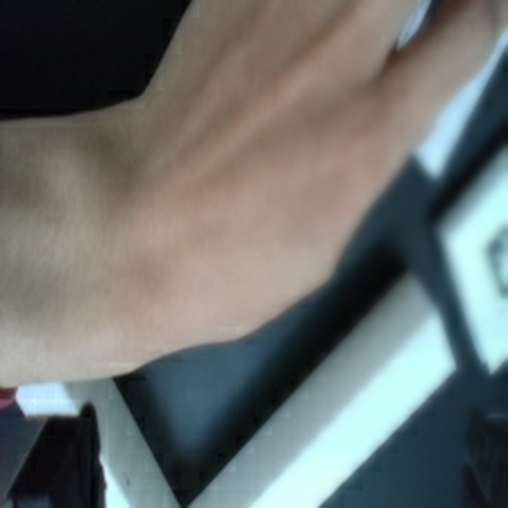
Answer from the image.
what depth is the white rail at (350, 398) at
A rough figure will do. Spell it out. Seventeen centimetres.
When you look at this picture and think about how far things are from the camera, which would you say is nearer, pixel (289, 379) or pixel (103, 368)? Pixel (103, 368).
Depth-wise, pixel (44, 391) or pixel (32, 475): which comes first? Pixel (32, 475).
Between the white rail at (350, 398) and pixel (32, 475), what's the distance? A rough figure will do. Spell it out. Thirteen centimetres.
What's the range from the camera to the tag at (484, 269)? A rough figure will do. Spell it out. Eighteen centimetres.
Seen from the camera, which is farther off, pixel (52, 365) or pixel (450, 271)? Pixel (450, 271).
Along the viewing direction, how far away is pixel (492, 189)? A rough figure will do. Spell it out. Seventeen centimetres.
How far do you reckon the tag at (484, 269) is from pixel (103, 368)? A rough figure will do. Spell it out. Eighteen centimetres.
